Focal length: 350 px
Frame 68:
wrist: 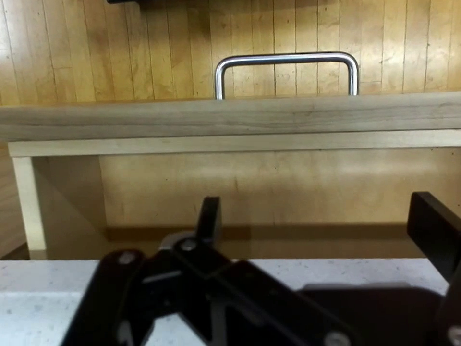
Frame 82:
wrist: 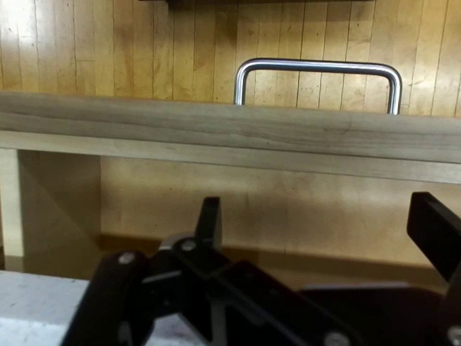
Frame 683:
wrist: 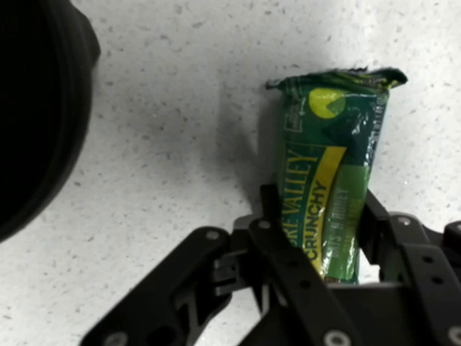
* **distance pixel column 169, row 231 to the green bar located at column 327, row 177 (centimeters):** 9
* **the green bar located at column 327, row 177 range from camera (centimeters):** 13
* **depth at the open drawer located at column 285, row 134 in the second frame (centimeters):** 16
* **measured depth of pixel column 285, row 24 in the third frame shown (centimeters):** 15
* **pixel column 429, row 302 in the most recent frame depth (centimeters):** 8
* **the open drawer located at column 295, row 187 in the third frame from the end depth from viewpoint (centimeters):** 31
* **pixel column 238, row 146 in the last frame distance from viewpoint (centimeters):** 17
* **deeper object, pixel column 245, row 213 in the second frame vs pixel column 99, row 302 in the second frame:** pixel column 245, row 213 in the second frame
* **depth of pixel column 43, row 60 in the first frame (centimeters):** 104
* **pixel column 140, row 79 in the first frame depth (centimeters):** 102
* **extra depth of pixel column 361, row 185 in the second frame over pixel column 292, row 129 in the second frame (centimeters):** 10
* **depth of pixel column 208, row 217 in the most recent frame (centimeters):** 18
